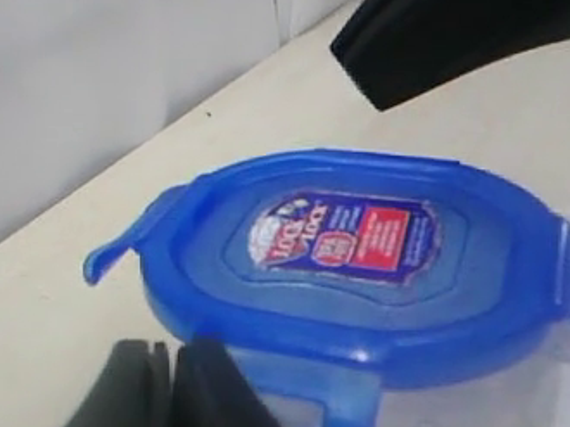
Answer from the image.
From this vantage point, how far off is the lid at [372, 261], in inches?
6.8 in
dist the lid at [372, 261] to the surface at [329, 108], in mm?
573 mm
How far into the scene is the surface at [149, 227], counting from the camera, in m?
0.192 m
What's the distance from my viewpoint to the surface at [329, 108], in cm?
73.7 cm
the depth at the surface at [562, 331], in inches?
6.4 in
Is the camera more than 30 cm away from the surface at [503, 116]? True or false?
true
